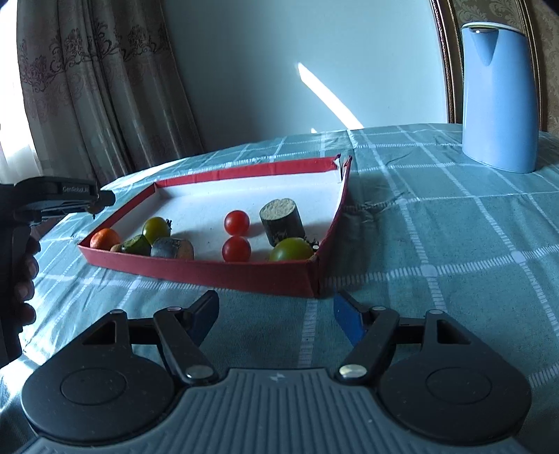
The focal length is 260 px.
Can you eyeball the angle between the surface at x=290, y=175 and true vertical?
About 22 degrees
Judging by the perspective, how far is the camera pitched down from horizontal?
About 31 degrees
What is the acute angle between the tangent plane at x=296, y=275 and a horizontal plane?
About 87 degrees
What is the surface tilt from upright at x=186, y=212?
About 89 degrees
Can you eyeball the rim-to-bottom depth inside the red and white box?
About 3 cm
